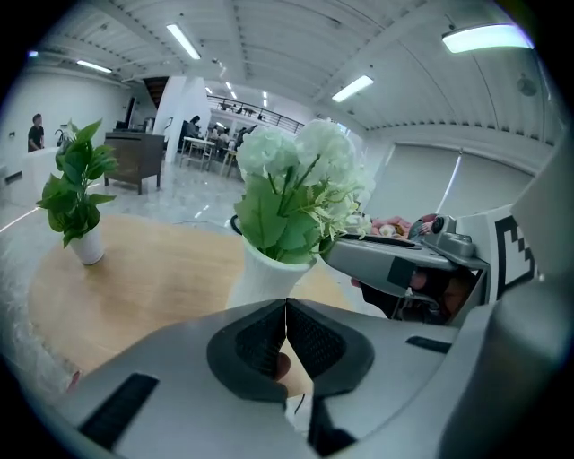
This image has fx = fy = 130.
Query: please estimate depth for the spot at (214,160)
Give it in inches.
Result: It's 133.5 inches away.
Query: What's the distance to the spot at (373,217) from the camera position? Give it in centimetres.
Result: 297.1 centimetres, roughly.
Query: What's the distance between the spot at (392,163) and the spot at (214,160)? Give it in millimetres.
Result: I'd say 4741 millimetres.
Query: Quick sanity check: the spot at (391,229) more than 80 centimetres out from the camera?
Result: yes
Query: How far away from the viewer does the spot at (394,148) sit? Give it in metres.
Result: About 2.598 metres.
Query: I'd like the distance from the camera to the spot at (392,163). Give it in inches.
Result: About 103.5 inches.
